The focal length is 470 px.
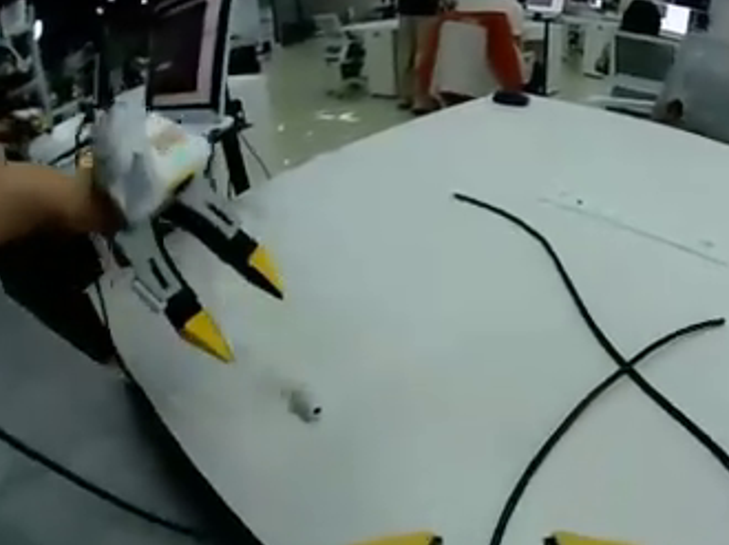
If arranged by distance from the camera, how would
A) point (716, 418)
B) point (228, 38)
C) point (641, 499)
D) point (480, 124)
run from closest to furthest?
point (641, 499)
point (716, 418)
point (228, 38)
point (480, 124)

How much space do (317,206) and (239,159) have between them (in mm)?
277

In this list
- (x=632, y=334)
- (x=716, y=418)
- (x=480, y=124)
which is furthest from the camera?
(x=480, y=124)

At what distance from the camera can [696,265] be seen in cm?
46.1

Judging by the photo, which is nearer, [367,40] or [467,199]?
[467,199]

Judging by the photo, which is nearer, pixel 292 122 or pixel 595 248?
pixel 595 248

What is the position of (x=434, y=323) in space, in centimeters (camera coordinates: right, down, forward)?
(6.8, 5.0, 45.1)

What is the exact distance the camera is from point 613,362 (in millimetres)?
364

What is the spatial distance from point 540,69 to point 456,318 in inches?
132.91

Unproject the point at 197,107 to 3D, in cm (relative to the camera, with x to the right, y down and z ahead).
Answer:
(-29.3, -27.6, 71.9)

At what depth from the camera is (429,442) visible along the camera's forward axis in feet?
1.103

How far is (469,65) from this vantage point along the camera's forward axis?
9.135ft

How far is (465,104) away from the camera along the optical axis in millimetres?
1144

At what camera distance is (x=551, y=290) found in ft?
1.526

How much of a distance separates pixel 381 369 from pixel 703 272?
1.302 feet

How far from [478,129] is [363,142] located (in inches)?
9.59

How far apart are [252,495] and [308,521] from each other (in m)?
0.053

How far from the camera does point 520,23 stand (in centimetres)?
270.4

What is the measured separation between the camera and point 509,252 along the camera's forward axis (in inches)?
21.09

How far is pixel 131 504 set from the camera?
31.9 centimetres

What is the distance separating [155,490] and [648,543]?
38.0 centimetres

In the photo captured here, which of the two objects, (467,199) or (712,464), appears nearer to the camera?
(712,464)

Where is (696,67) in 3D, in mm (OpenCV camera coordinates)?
(1039, -754, 1176)
